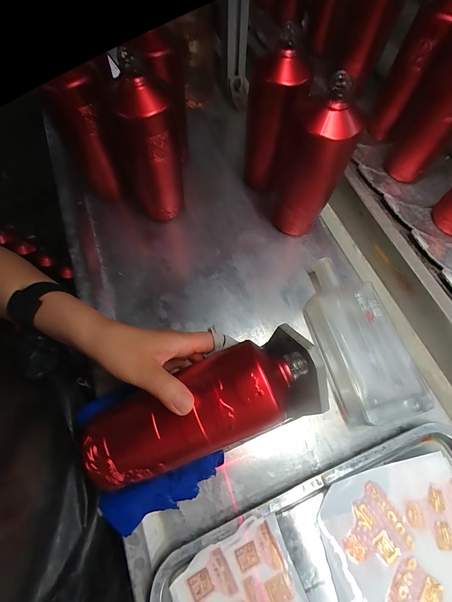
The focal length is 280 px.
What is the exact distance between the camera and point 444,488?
1.067 feet

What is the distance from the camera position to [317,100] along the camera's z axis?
337 millimetres

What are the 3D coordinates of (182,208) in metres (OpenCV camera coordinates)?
(-0.076, -0.163, 0.484)

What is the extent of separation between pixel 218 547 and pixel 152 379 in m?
0.202

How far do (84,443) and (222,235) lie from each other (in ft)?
1.142

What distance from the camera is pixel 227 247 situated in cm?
45.7

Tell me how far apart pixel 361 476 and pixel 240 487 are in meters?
0.143

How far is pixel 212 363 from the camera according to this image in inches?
10.23

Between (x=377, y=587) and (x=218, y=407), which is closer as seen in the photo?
(x=218, y=407)

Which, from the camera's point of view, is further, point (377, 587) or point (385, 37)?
point (385, 37)

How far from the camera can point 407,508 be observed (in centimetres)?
31.7

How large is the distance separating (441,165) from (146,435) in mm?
691

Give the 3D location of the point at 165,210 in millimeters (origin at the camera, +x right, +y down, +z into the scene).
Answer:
(-101, -149, 456)

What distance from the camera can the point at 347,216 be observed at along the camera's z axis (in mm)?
535

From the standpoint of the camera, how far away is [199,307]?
0.419 meters

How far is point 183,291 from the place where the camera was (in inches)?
16.83

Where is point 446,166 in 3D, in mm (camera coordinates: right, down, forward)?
(434, -265, 545)

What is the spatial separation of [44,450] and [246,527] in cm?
23.0

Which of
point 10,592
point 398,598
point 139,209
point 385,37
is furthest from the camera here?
point 385,37

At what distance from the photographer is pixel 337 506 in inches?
12.32

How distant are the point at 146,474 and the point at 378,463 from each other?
26.9 cm

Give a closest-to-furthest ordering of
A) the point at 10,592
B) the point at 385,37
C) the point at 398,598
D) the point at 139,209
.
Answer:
1. the point at 10,592
2. the point at 398,598
3. the point at 139,209
4. the point at 385,37

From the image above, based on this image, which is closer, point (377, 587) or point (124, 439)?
point (124, 439)
